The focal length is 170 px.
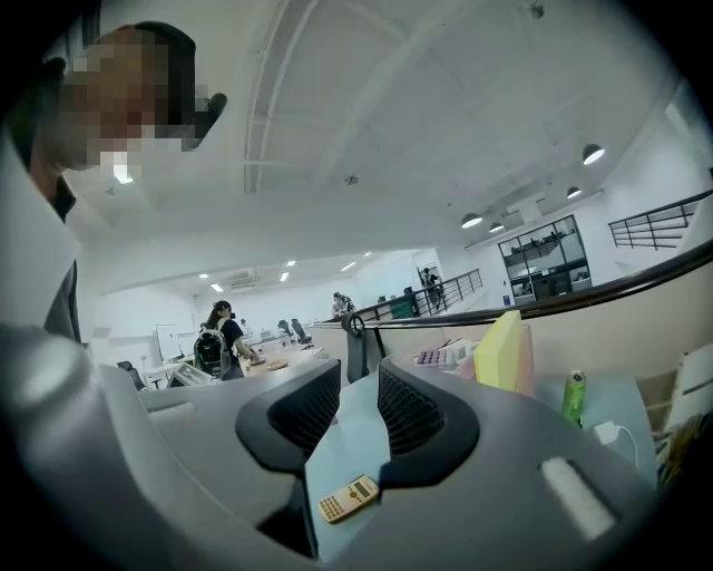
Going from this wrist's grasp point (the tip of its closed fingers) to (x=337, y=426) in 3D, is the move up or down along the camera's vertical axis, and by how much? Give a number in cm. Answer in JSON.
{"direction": "down", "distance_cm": 54.0}

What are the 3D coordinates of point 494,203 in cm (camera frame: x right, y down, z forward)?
(479.6, -266.8, 465.2)

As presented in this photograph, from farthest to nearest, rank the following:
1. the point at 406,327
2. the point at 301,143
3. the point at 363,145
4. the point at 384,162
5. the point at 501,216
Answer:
the point at 501,216
the point at 384,162
the point at 363,145
the point at 301,143
the point at 406,327

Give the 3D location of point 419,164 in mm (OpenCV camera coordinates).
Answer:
(1304, -2417, 3020)

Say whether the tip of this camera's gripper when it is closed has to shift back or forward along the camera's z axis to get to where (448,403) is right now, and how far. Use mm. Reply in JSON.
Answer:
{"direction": "back", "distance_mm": 48}

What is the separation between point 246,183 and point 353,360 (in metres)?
2.94

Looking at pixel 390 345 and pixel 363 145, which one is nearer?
pixel 390 345

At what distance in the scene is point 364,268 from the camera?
19.925 ft

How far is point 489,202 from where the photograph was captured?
15.031 ft

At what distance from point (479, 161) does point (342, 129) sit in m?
3.28

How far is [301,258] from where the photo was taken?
2.82m

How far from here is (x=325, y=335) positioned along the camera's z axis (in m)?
2.04

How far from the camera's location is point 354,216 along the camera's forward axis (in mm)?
3397

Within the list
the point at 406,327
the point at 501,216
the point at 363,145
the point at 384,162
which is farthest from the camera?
the point at 501,216

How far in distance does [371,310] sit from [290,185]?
2.90m

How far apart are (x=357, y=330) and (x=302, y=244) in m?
2.18

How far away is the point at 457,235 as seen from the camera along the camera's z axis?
5.57m

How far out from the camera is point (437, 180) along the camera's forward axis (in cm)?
352.2

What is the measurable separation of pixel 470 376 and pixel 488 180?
5593 millimetres

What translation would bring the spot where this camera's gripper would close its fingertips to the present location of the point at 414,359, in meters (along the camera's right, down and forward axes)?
(0.194, 0.207, 0.394)

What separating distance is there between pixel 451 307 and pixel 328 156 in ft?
16.93

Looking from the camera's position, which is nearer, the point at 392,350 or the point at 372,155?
the point at 392,350

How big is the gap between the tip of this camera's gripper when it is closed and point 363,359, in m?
0.98

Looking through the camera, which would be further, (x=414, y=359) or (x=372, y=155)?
(x=372, y=155)

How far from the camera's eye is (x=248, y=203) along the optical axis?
241.8cm

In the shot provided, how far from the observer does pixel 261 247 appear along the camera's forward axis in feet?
8.16

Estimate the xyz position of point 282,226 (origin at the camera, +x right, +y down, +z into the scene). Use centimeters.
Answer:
(-128.3, -90.2, 267.9)
